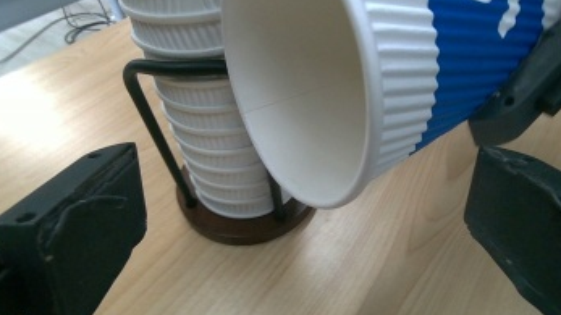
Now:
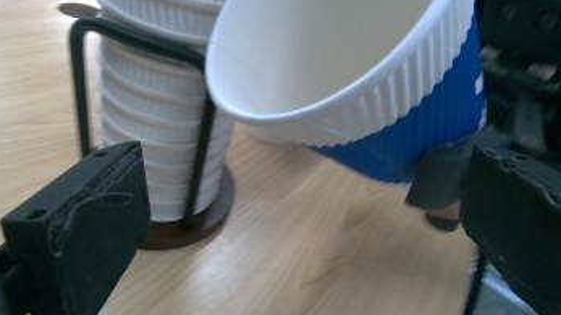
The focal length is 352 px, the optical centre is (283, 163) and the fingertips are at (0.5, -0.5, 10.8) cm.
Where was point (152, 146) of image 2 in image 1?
[223, 155]
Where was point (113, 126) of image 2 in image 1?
[188, 146]
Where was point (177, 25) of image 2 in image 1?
[202, 42]
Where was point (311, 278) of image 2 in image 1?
[417, 243]
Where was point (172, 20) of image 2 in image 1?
[196, 39]
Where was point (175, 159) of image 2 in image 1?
[248, 161]
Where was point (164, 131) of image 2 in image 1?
[228, 139]
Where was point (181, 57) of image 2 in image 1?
[216, 71]
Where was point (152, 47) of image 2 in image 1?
[188, 71]
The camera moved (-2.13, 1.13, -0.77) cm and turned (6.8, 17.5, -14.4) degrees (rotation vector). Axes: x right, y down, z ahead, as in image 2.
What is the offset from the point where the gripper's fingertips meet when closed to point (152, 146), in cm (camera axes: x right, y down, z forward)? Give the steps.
In image 1: (223, 155)
Lens distortion: small
Without the rotation = (223, 155) rotated by (-6.8, -17.5, 14.4) degrees = (102, 167)
Parallax in x = 102 - 152 = -50 px
Pixels from centre = 102 - 283 = -181 px
Depth = (focal length × move right - pixels from centre × move ahead) / parallax = (352 × (-2.13) - (-181) × (-0.77)) / (-50) = (-749.76 - 139.37) / (-50) = -889.13 / (-50) = 17.8 cm
Right of the camera = (x - centre x) × depth / focal length = (152 - 283) × 17.8 / 352 = -6.6 cm
Down from the camera = (y - centre y) × depth / focal length = (146 - 163) × 17.8 / 352 = -0.9 cm
Offset = (right, down, depth) - fingertips = (-6.6, -0.9, 17.8) - (0.5, -0.5, 10.8) = (-7.1, -0.4, 7.0) cm
If I closed now, would that point be between the fingertips? no
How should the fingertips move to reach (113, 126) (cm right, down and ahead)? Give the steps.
In image 1: (188, 146)
Lens distortion: small
Without the rotation = (188, 146) rotated by (-6.8, -17.5, 14.4) degrees = (63, 147)
Parallax in x = 63 - 113 = -50 px
Pixels from centre = 63 - 283 = -220 px
Depth = (focal length × move right - pixels from centre × move ahead) / parallax = (352 × (-2.13) - (-220) × (-0.77)) / (-50) = (-749.76 - 169.4) / (-50) = -919.16 / (-50) = 18.4 cm
Right of the camera = (x - centre x) × depth / focal length = (113 - 283) × 18.4 / 352 = -8.9 cm
Down from the camera = (y - centre y) × depth / focal length = (126 - 163) × 18.4 / 352 = -1.9 cm
Offset = (right, down, depth) - fingertips = (-8.9, -1.9, 18.4) - (0.5, -0.5, 10.8) = (-9.4, -1.4, 7.6) cm
If I closed now, would that point be between the fingertips? no
